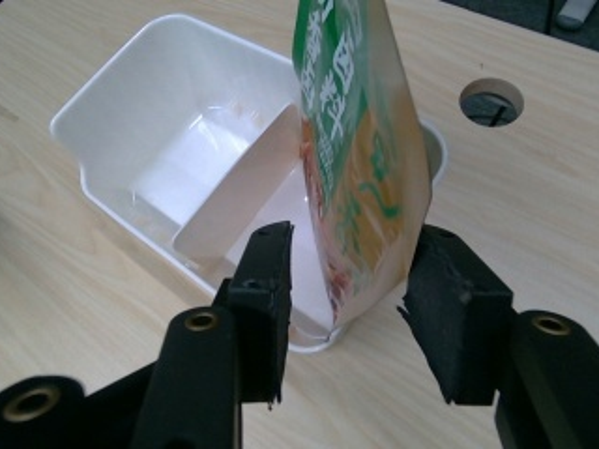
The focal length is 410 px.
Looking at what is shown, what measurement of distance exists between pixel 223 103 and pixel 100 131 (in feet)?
0.34

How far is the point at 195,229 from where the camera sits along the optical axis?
0.866 ft

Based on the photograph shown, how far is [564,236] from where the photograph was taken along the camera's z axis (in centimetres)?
27.7

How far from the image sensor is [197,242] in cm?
27.2

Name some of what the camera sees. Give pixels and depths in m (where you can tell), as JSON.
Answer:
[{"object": "white tray", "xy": [115, 92], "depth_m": 0.295}, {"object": "snack pouch", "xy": [360, 141]}]

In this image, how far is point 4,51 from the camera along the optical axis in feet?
1.49

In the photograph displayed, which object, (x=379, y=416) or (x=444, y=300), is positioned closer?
(x=444, y=300)

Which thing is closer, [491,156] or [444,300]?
[444,300]

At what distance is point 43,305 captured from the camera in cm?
32.8

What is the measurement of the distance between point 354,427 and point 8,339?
27.4 centimetres

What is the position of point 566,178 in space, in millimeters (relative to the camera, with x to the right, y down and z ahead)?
(196, -34, 291)

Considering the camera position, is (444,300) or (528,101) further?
(528,101)

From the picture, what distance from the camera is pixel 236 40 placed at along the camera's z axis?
0.896 ft

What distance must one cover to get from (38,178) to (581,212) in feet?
1.48

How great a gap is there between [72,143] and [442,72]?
0.30 m

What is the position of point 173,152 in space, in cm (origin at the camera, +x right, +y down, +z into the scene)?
(-11.0, -6.3, 35.8)

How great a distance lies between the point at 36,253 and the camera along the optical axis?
1.142ft

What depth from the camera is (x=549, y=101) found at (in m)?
0.32
